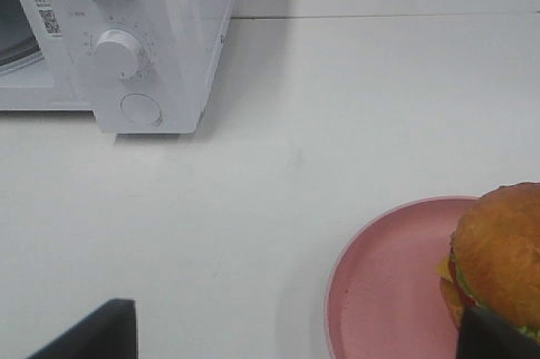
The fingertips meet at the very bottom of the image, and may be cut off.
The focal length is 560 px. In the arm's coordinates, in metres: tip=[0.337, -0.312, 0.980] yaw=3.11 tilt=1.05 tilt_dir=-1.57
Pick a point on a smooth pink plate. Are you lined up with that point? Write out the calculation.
Smooth pink plate: pixel (392, 335)
Going straight down, the gripper lands: below the picture
Error right in the picture ≈ 0.056 m
Error up in the picture ≈ 0.117 m
Picture right, in the arm's axes = (cos(yaw), sin(yaw)) = (cos(3.11), sin(3.11)) = (-1.000, 0.032)
Picture up, in the arm's axes = (-sin(yaw), cos(yaw)) = (-0.032, -1.000)
Move = error right * picture right + error up * picture up = 0.056 * (-1.000, 0.032) + 0.117 * (-0.032, -1.000) = (-0.060, -0.115) m
Target = tip + move = (0.337, -0.312) + (-0.060, -0.115) = (0.277, -0.427) m
Length of the move = sqrt((-0.060)^2 + (-0.115)^2) = 0.130 m
Lined up (within 0.02 m)? 0.130 >= 0.02, so no
